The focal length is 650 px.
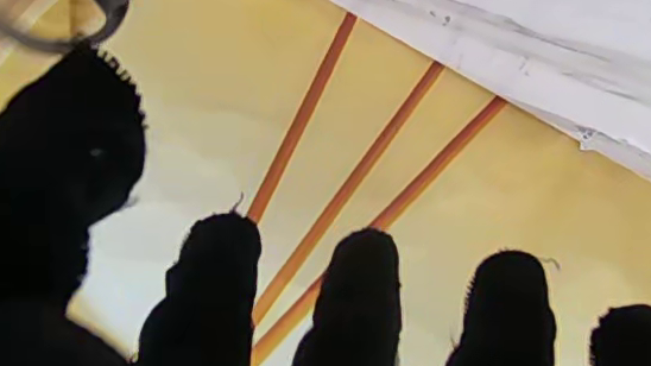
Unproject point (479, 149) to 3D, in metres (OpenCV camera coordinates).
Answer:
(0.129, -0.030, 0.562)

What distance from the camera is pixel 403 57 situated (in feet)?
1.917

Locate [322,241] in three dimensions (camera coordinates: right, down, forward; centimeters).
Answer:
(-0.4, 4.6, 52.9)

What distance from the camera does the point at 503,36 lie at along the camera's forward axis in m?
0.446

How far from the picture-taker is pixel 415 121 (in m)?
0.568

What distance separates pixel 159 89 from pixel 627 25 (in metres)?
0.369

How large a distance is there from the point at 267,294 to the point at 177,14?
0.872 feet

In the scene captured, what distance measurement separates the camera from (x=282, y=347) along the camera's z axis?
50.8 cm

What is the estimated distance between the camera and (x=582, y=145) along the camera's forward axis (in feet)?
1.811

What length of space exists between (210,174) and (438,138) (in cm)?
19.7

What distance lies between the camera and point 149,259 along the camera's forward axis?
0.520 metres

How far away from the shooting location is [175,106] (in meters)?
0.554

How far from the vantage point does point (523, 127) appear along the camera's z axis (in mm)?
567

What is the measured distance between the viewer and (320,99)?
1.865 feet

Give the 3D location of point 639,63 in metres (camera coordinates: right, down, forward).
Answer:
(0.178, -0.069, 0.380)

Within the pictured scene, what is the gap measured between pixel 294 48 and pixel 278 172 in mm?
120
